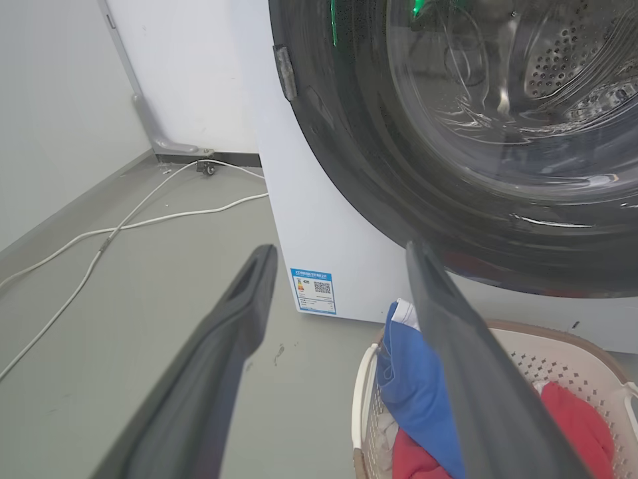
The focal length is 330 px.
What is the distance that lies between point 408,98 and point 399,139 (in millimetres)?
46

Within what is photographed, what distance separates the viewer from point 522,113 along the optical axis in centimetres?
32.3

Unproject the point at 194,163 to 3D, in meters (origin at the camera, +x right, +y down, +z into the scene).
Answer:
(-0.437, -0.266, 1.193)

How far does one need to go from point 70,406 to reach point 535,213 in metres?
0.751

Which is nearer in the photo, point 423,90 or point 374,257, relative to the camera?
point 423,90

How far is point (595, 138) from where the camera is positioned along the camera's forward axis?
1.021ft

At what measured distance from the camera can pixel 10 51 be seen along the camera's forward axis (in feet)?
2.439

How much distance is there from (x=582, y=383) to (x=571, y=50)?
15.31 inches

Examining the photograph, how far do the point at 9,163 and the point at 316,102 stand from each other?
85.1cm

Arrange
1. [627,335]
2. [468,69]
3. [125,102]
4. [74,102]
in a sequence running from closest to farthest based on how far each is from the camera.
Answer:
[468,69] < [627,335] < [74,102] < [125,102]

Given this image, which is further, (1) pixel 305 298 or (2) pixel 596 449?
(1) pixel 305 298

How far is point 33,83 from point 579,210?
1121 millimetres

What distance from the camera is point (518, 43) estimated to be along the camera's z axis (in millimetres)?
282

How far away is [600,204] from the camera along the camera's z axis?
28.9 cm

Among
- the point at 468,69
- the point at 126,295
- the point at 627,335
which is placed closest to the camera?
the point at 468,69

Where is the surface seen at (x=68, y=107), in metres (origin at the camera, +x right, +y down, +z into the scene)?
(-0.654, -0.345, 0.889)

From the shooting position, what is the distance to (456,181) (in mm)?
332

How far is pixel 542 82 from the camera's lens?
0.298 metres

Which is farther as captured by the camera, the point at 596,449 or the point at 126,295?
the point at 126,295

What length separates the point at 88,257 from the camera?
877mm

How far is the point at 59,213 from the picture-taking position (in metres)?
0.914

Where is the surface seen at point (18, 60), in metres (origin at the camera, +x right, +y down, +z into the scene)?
(-0.684, -0.408, 0.762)

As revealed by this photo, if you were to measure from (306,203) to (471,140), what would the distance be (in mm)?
219
